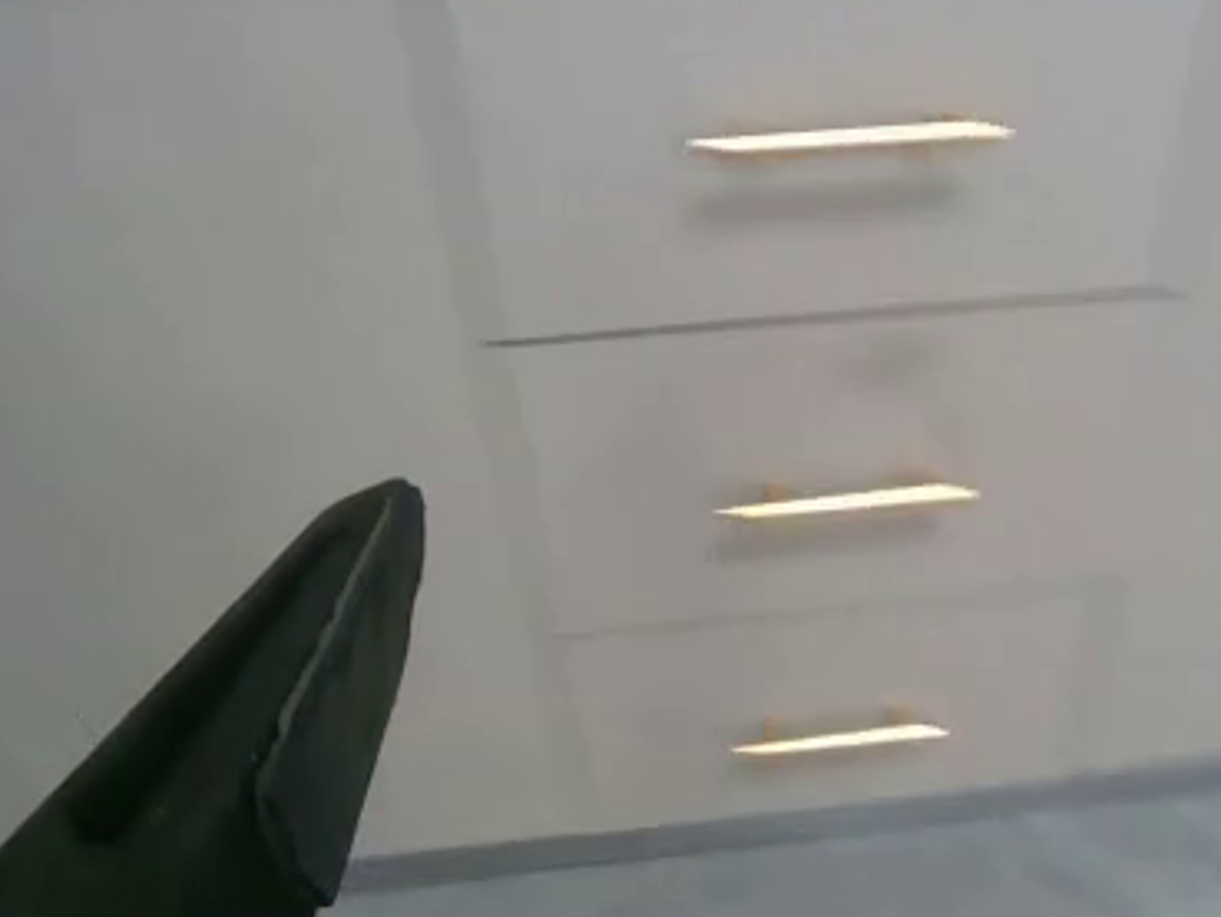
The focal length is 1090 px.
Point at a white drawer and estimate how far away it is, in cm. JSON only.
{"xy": [1024, 405], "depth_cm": 66.1}
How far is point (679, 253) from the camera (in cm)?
56.8
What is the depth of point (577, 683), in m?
0.753
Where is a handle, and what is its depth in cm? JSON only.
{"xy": [931, 134], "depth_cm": 53.3}
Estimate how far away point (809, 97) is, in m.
0.526
